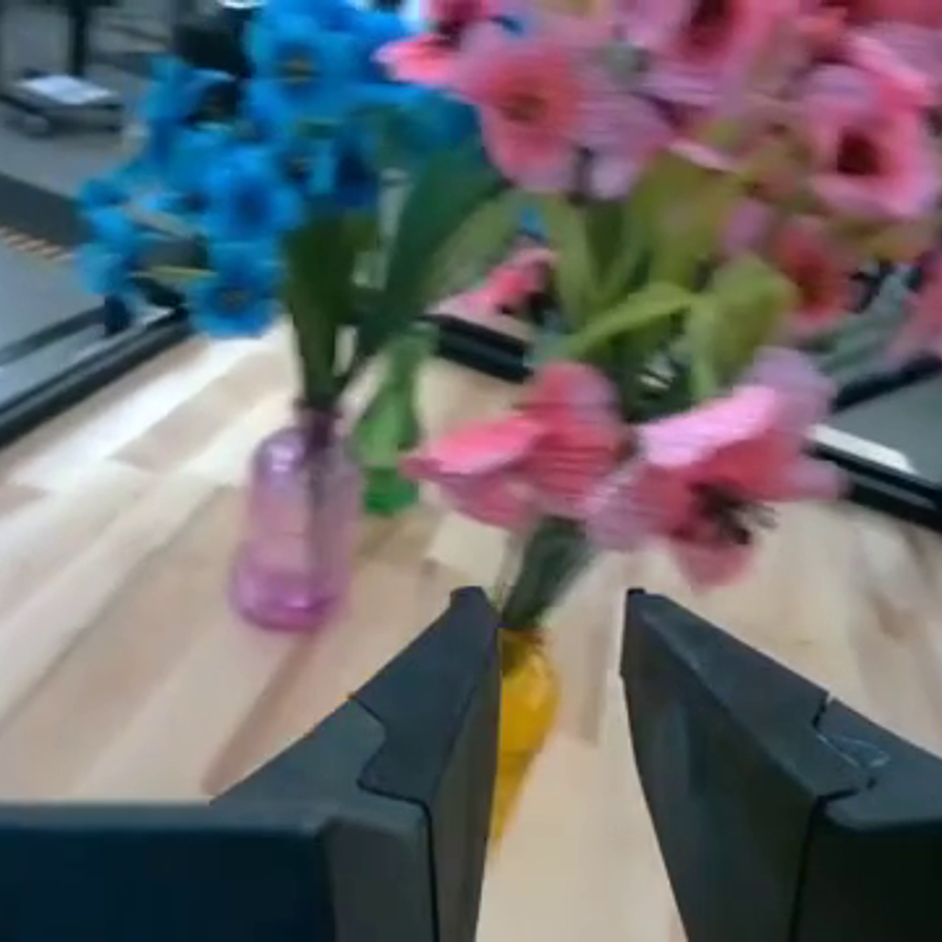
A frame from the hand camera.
- the purple vase at x=291, y=566 real width (cm): 5.8
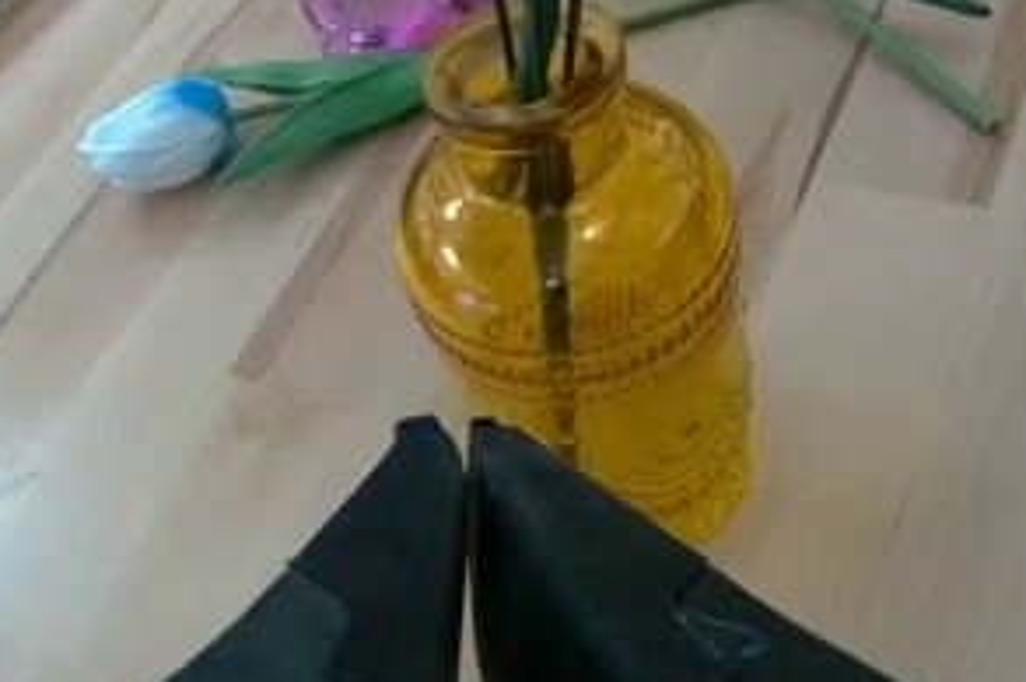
- the white tulip at x=152, y=145 real width (cm): 3.2
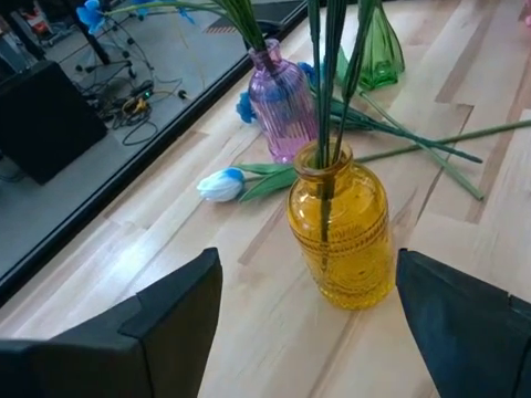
- the yellow vase at x=350, y=260 real width (cm): 5.8
